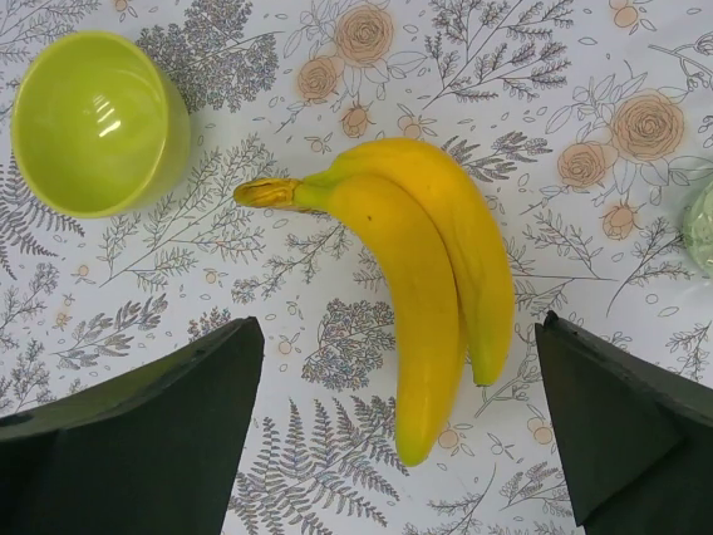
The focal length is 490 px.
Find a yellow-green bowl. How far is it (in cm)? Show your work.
Position in the image: (98, 118)
Endpoints: (11, 124), (188, 124)
Apparent span = 188 − 11 = 177 px
True span ≈ 10.9 cm
Distance from the camera = focal length × true span ÷ apparent span = 490 × 10.9 ÷ 177 = 30.2 cm
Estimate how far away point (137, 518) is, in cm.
8.4
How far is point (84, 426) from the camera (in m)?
0.072
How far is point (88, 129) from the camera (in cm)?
32.5
